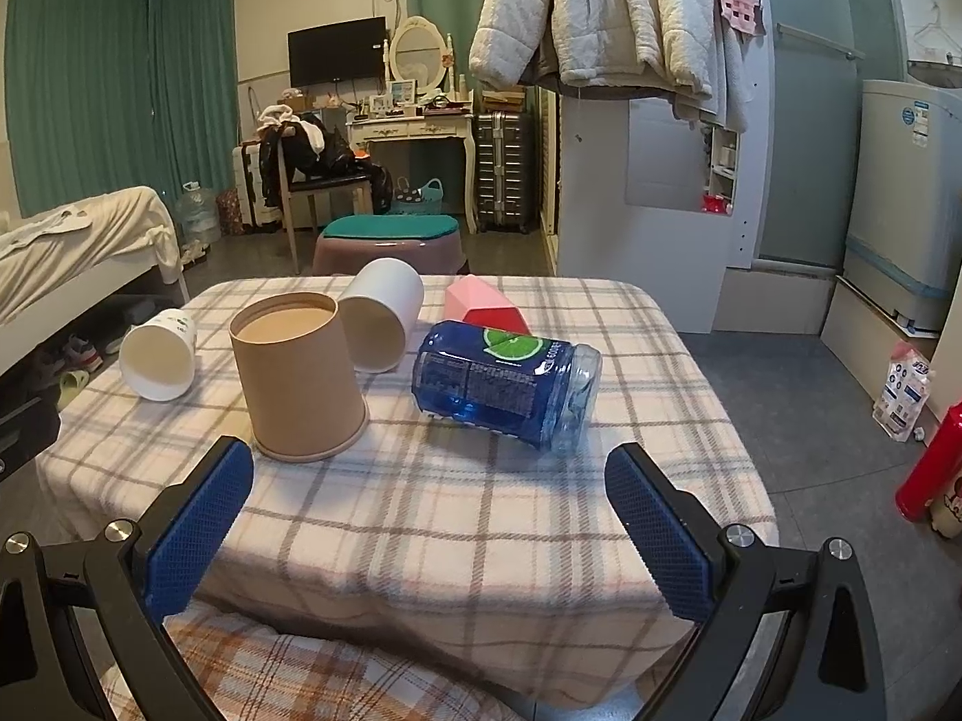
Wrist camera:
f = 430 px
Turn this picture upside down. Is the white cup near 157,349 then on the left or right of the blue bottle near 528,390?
Right
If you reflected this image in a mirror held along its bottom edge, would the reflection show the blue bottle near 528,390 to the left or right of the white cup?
Right
